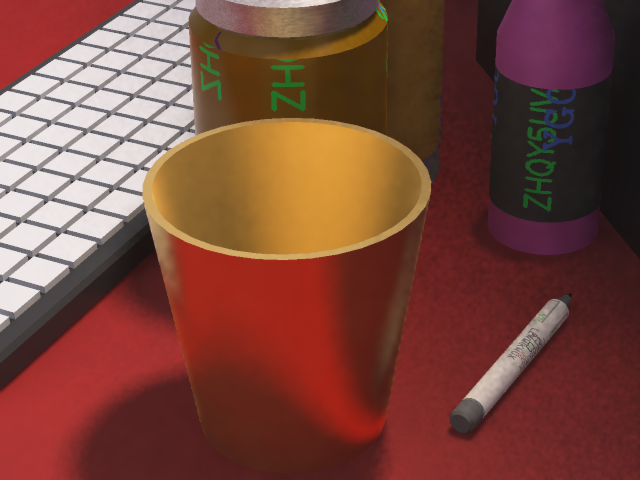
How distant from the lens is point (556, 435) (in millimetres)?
541

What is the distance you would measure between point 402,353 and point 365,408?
66 mm

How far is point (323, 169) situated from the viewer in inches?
21.53

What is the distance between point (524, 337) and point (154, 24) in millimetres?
307

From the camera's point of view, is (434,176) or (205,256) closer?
(205,256)

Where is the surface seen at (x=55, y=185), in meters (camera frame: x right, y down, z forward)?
(-0.109, -0.022, 0.659)

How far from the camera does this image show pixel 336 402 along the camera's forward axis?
20.06 inches

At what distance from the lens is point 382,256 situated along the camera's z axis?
48.0cm

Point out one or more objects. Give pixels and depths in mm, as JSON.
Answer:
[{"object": "pen", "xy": [509, 365], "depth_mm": 561}]

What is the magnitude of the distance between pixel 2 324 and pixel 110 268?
0.185 feet

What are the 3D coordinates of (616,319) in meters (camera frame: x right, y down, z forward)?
(0.111, 0.030, 0.600)

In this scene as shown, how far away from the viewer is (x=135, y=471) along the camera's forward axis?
1.732ft

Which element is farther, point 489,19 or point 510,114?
point 489,19

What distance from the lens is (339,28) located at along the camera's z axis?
1.835 ft

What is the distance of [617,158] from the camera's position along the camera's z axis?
2.111 feet

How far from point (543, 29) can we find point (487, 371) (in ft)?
0.43

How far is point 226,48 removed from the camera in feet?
1.84

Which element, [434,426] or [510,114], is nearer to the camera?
[434,426]
